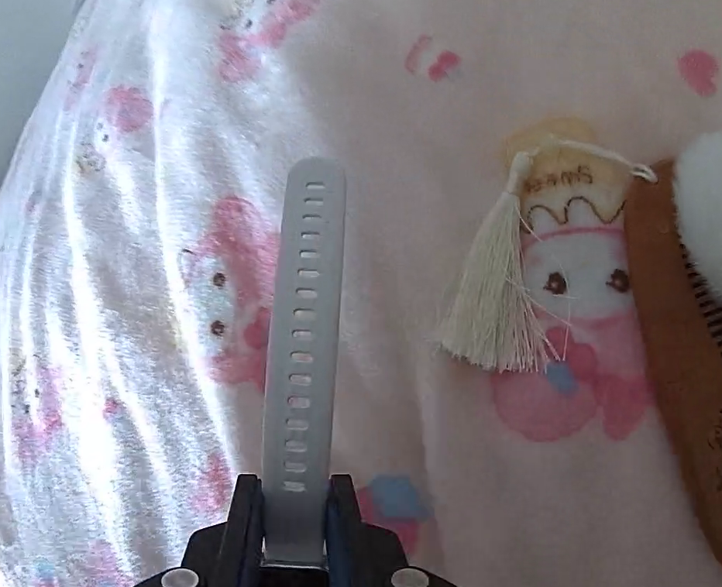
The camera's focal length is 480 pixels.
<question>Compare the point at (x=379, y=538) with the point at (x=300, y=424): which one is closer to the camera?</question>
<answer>the point at (x=379, y=538)</answer>
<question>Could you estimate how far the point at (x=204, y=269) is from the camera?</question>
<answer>22.4 centimeters</answer>
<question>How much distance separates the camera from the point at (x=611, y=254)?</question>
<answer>12.8 centimeters</answer>
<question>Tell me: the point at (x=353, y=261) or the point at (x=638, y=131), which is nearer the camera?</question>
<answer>the point at (x=638, y=131)</answer>
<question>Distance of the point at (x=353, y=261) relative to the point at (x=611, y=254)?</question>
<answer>9.2 centimeters</answer>
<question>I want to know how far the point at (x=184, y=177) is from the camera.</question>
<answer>24.6 centimeters</answer>
